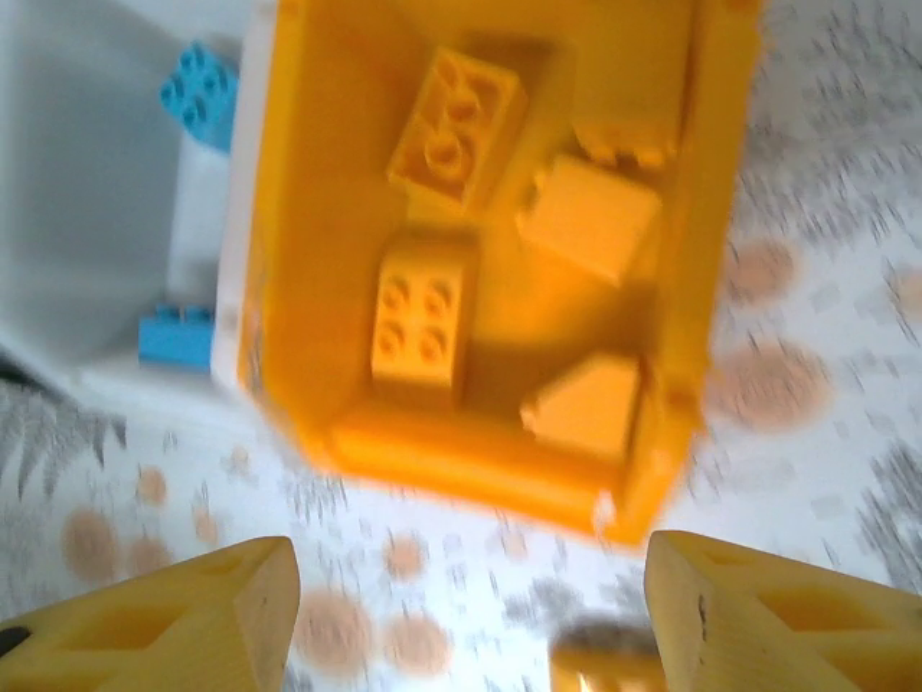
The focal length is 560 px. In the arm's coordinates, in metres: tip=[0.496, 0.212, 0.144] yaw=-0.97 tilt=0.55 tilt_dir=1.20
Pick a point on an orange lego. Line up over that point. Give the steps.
Orange lego: pixel (584, 411)
Where the gripper would land: (558, 462)
Gap right in the image ≈ 0.007 m
Gap up in the image ≈ 0.016 m
Image right, in the arm's axes = (cos(yaw), sin(yaw)) = (cos(-0.97), sin(-0.97)) = (0.565, -0.825)
Image up, in the arm's axes = (-sin(yaw), cos(yaw)) = (0.825, 0.565)
Move = gap right × image right + gap up × image up = 0.007 × (0.565, -0.825) + 0.016 × (0.825, 0.565) = (0.017, 0.003) m
Target = tip + move = (0.496, 0.212) + (0.017, 0.003) = (0.513, 0.215) m
Length of the move = √(0.017² + 0.003²) = 0.017 m
Lined up already (within 0.02 m)? 0.017 < 0.02, so yes
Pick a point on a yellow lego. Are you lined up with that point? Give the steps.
Yellow lego: pixel (424, 310)
Where the gripper would land: (558, 462)
Gap right in the image ≈ -0.048 m
Gap up in the image ≈ 0.050 m
Image right, in the arm's axes = (cos(yaw), sin(yaw)) = (cos(-0.97), sin(-0.97)) = (0.565, -0.825)
Image up, in the arm's axes = (-sin(yaw), cos(yaw)) = (0.825, 0.565)
Move = gap right × image right + gap up × image up = -0.048 × (0.565, -0.825) + 0.050 × (0.825, 0.565) = (0.014, 0.068) m
Target = tip + move = (0.496, 0.212) + (0.014, 0.068) = (0.510, 0.280) m
Length of the move = √(0.014² + 0.068²) = 0.069 m
Lined up (within 0.02 m)? 0.069 ≥ 0.02, so no
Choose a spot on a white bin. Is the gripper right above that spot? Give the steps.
White bin: pixel (113, 202)
Where the gripper would land: (558, 462)
Gap right in the image ≈ -0.186 m
Gap up in the image ≈ 0.101 m
Image right, in the arm's axes = (cos(yaw), sin(yaw)) = (cos(-0.97), sin(-0.97)) = (0.565, -0.825)
Image up, in the arm's axes = (-sin(yaw), cos(yaw)) = (0.825, 0.565)
Move = gap right × image right + gap up × image up = -0.186 × (0.565, -0.825) + 0.101 × (0.825, 0.565) = (-0.022, 0.211) m
Target = tip + move = (0.496, 0.212) + (-0.022, 0.211) = (0.474, 0.423) m
Length of the move = √((-0.022)² + 0.211²) = 0.212 m
Lined up (within 0.02 m)? 0.212 ≥ 0.02, so no
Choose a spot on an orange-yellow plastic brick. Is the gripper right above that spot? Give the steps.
Orange-yellow plastic brick: pixel (468, 111)
Where the gripper would land: (558, 462)
Gap right in the image ≈ -0.031 m
Gap up in the image ≈ 0.118 m
Image right, in the arm's axes = (cos(yaw), sin(yaw)) = (cos(-0.97), sin(-0.97)) = (0.565, -0.825)
Image up, in the arm's axes = (-sin(yaw), cos(yaw)) = (0.825, 0.565)
Move = gap right × image right + gap up × image up = -0.031 × (0.565, -0.825) + 0.118 × (0.825, 0.565) = (0.080, 0.092) m
Target = tip + move = (0.496, 0.212) + (0.080, 0.092) = (0.576, 0.304) m
Length of the move = √(0.080² + 0.092²) = 0.122 m
Lined up (within 0.02 m)? 0.122 ≥ 0.02, so no
